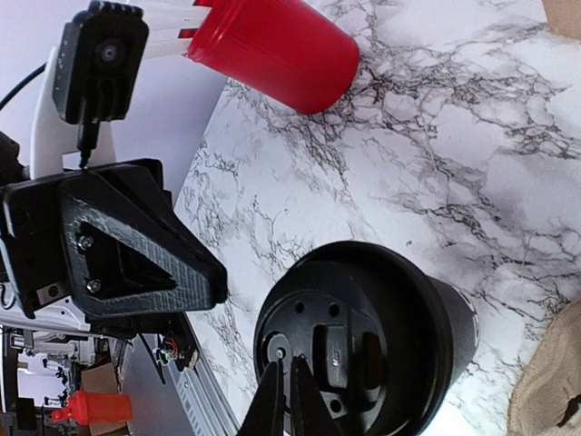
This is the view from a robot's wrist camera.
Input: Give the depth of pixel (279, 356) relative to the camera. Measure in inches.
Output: 4.9in.
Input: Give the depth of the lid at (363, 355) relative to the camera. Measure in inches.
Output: 3.5in.
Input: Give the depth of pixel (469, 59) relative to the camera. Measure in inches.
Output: 7.6in.
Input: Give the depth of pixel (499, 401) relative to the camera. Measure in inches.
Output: 5.2in.
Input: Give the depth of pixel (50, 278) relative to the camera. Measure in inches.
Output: 4.9in.
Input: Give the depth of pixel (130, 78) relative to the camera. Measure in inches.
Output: 4.9in.
